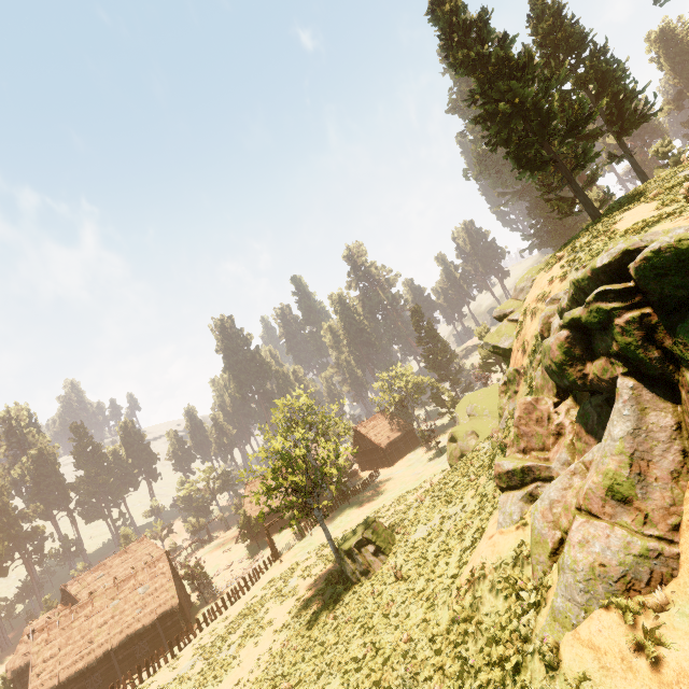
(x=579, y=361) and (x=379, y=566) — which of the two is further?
(x=379, y=566)

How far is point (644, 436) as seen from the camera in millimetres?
6770

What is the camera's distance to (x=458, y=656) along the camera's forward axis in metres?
10.0

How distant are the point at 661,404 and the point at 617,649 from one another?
4388 millimetres

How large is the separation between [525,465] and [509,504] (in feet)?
4.67

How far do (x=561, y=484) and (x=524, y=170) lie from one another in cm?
1756

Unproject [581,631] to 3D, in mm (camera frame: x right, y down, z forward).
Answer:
(4175, 5046, 6059)

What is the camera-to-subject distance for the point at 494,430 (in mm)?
20500

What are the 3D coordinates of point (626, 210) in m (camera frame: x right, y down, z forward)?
(13.16, -6.27, 16.11)

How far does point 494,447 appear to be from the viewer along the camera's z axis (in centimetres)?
2036

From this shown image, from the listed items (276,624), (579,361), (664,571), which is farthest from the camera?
(276,624)

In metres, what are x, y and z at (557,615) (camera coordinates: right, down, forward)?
(4.01, 5.11, 6.50)

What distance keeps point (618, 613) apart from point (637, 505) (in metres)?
1.86

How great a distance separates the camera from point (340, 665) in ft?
45.9

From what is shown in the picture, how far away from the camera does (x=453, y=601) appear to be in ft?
38.5

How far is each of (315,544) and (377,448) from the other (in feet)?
75.4

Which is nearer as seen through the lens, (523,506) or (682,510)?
(682,510)

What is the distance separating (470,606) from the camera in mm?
10523

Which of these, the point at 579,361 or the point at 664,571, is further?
the point at 579,361

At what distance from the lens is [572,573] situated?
6.53 meters

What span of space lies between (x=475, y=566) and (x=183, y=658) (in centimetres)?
2804

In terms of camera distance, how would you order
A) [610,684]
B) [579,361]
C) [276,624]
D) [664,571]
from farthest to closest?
1. [276,624]
2. [579,361]
3. [664,571]
4. [610,684]

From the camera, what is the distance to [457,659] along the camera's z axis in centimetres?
1001
